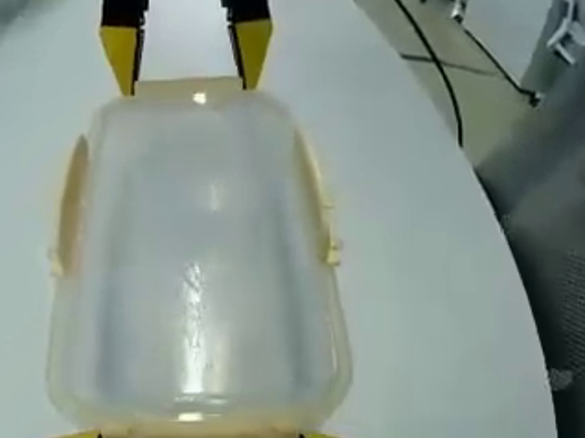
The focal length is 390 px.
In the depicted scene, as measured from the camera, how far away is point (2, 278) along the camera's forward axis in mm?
193

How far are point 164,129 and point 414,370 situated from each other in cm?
19.7

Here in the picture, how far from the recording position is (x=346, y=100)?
1.122 ft

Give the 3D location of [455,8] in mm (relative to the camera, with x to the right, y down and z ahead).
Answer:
(1446, -1733, 2693)

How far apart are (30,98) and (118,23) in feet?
0.688

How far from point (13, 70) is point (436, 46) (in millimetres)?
2553

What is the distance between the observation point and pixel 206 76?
340 millimetres

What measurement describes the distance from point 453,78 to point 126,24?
229.7 cm

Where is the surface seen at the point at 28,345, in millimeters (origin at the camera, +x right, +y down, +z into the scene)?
(-146, 70, 173)

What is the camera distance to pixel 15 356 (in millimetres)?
167

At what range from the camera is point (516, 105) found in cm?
201.3

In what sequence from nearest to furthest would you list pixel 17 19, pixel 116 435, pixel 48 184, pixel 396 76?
pixel 116 435
pixel 48 184
pixel 396 76
pixel 17 19

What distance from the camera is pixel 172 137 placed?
0.208 meters

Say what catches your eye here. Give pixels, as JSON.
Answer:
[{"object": "clear plastic food container", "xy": [194, 269]}]

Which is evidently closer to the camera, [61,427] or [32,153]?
[61,427]

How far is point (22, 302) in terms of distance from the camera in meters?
0.187

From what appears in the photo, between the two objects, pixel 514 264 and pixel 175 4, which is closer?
pixel 514 264

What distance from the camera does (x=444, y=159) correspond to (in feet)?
1.035
